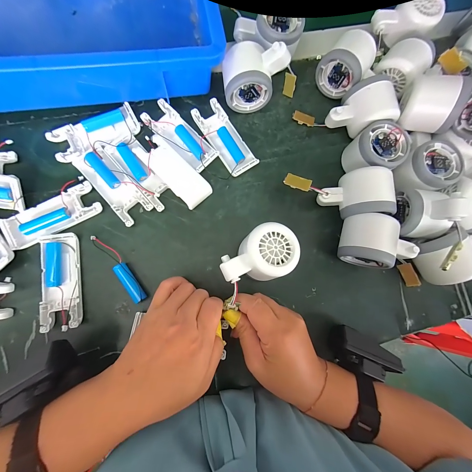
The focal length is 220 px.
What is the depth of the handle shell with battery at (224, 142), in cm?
29.2
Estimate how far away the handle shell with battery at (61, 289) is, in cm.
24.8
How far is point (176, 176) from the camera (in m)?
0.27
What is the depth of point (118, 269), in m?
0.25
